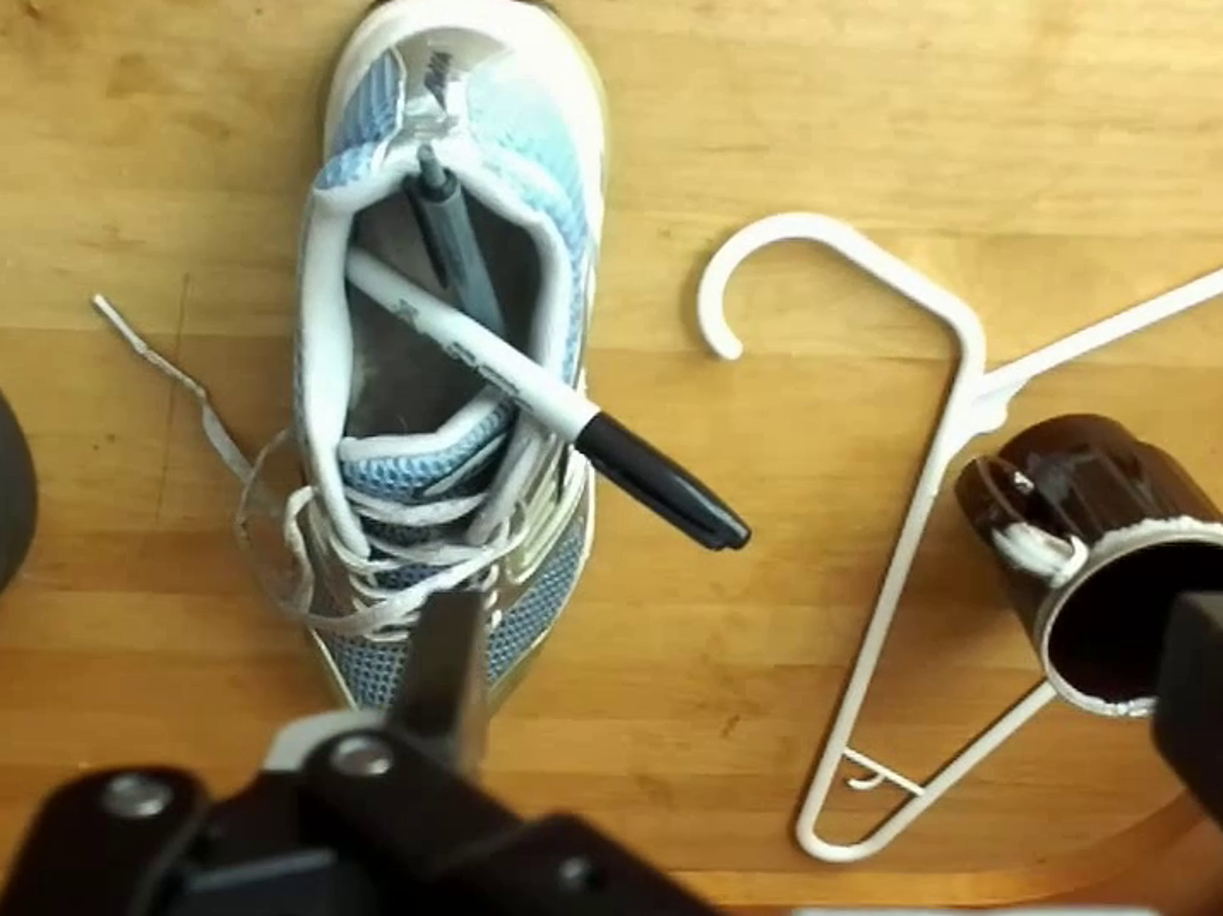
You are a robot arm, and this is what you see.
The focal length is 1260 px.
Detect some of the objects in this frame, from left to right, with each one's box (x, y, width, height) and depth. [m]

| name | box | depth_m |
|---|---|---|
| black white marker | [346, 248, 404, 302] | 0.318 |
| dark gray pen | [406, 144, 101, 193] | 0.296 |

